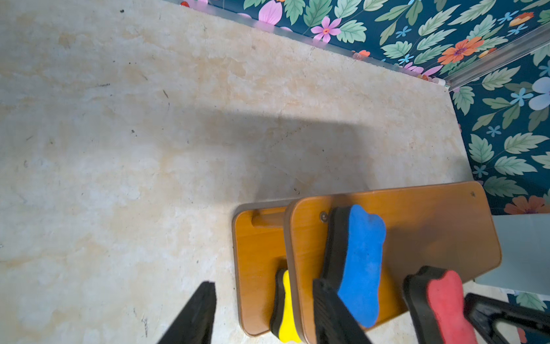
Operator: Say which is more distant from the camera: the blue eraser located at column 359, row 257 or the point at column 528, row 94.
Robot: My answer is the point at column 528, row 94.
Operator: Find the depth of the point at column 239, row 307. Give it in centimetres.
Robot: Somewhere near 26.3 centimetres.
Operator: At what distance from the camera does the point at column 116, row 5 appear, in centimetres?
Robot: It's roughly 27.6 centimetres from the lens.
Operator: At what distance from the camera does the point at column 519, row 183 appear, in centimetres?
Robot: 57.1 centimetres, roughly.
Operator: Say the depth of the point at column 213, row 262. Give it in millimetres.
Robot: 265 millimetres from the camera.
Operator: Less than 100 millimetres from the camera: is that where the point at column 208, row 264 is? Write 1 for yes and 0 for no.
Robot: 0
